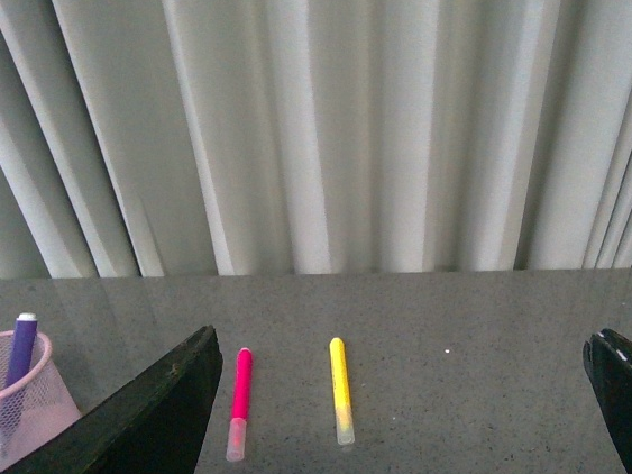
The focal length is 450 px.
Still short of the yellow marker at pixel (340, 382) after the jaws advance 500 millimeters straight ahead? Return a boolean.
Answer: False
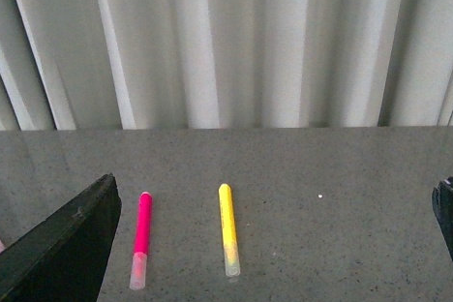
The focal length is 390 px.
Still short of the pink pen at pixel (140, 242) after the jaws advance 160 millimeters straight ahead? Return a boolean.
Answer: True
